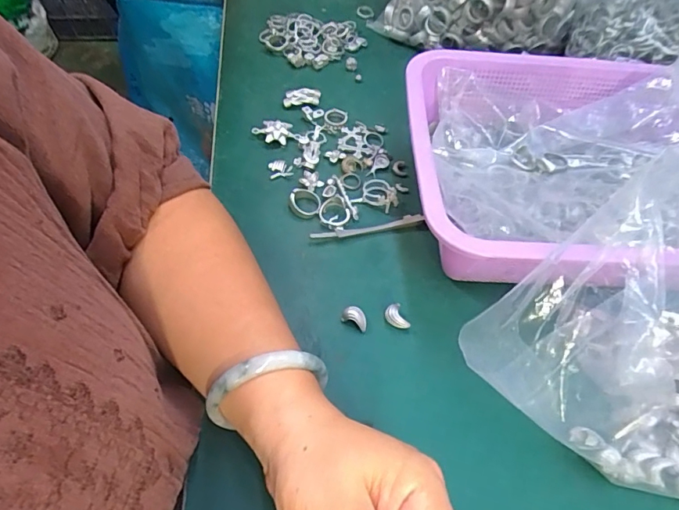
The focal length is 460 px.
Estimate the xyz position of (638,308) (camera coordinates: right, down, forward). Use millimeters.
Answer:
(172, 31, 268)

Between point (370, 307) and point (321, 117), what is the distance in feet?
0.693

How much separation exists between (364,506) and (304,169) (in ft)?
0.953

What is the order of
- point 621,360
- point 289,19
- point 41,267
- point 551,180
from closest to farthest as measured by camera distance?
point 41,267 → point 621,360 → point 551,180 → point 289,19

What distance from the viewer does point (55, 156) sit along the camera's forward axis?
221mm

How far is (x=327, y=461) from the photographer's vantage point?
202 mm

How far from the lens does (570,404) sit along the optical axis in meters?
0.283

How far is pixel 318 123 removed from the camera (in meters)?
0.457

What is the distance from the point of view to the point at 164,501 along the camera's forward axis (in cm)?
21.9

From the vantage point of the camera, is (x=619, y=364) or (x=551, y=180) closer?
(x=619, y=364)

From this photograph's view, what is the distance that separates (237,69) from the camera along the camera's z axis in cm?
50.9

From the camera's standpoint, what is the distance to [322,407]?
230 millimetres

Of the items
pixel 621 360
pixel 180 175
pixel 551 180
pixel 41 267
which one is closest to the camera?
pixel 41 267

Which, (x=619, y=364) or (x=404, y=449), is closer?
(x=404, y=449)

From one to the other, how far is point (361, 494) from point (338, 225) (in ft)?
0.745

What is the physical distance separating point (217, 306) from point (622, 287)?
23.4 centimetres

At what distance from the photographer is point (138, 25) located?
79.2 centimetres

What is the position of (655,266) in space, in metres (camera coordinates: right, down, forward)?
(0.180, 0.006, 0.265)

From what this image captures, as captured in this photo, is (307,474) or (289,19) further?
(289,19)

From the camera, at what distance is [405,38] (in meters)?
0.547

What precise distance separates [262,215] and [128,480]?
23.3cm

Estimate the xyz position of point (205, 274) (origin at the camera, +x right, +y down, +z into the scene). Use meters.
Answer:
(-0.080, 0.011, 0.276)

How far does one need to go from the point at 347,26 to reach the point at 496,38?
165 millimetres
